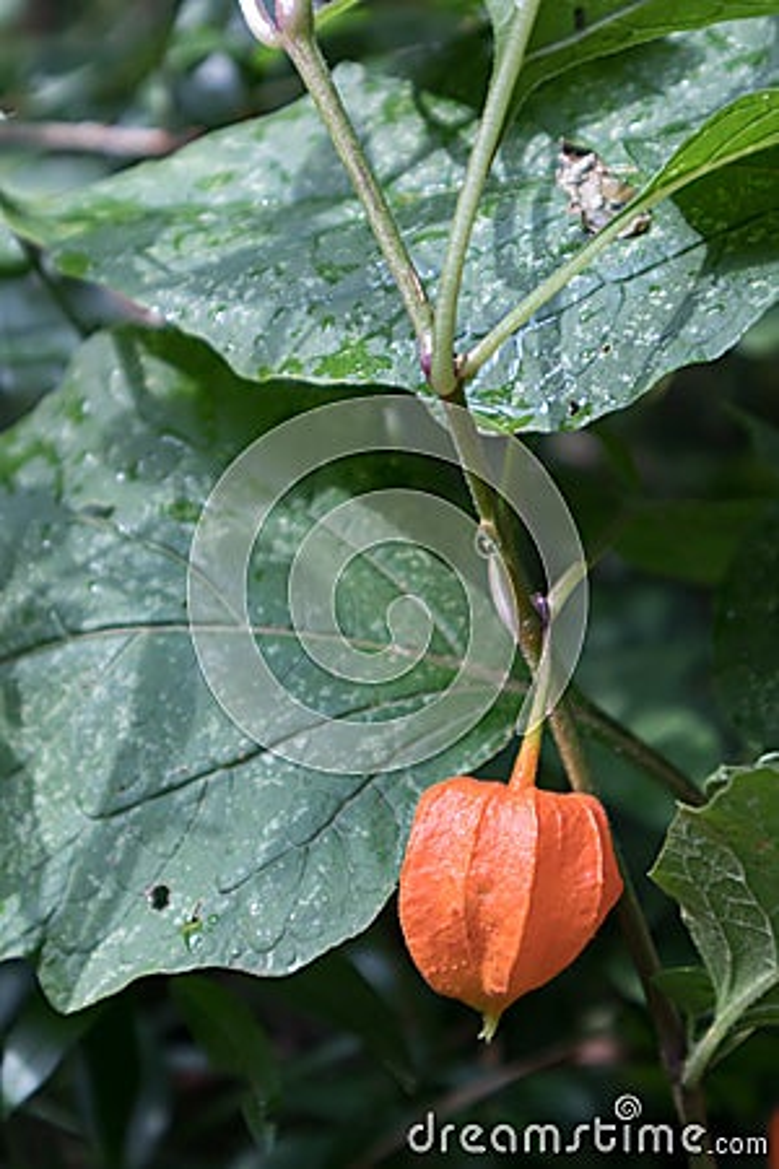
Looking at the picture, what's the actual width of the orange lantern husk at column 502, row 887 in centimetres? 4.4 centimeters
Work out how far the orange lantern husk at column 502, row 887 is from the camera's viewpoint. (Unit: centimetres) 51.2 centimeters
